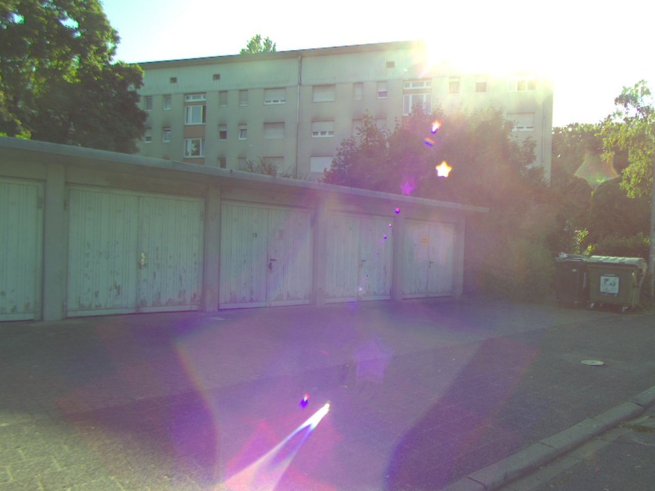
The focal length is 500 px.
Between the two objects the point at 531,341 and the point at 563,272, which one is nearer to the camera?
the point at 531,341

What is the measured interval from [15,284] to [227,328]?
3.50 m

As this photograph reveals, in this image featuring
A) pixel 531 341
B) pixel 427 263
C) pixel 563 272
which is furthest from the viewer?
pixel 427 263

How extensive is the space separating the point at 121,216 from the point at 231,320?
2765 mm

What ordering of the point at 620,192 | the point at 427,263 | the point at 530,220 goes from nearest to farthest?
the point at 427,263
the point at 530,220
the point at 620,192

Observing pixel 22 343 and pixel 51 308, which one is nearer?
pixel 22 343

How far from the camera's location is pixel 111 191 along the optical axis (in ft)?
31.4

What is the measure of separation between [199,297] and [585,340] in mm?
7509

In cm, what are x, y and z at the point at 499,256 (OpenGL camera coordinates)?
(533, -34, -1503)

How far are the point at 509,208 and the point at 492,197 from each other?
149 cm

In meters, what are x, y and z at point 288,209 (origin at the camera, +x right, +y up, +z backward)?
(-0.89, 0.80, -11.94)

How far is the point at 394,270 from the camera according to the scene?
14109mm

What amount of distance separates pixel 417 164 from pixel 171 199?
354 inches

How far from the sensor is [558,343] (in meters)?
8.03

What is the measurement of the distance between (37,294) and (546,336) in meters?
8.79

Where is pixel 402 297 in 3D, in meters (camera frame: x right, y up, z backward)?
(2.16, -1.43, -14.11)

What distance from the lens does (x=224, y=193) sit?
10.8m

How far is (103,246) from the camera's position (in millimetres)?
9490

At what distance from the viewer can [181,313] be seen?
394 inches

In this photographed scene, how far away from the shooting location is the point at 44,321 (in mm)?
8519

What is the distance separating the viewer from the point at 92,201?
9.37 metres

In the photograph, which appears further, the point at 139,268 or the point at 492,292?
the point at 492,292

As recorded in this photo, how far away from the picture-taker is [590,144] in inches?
2047
